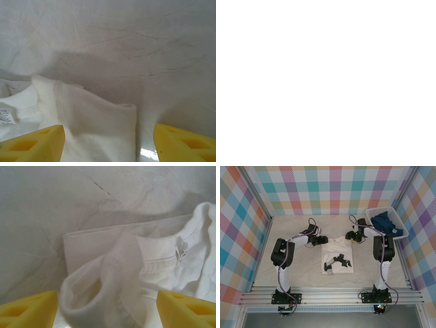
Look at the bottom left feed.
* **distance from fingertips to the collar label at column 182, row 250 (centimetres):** 9
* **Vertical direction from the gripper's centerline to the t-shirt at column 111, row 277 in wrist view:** up
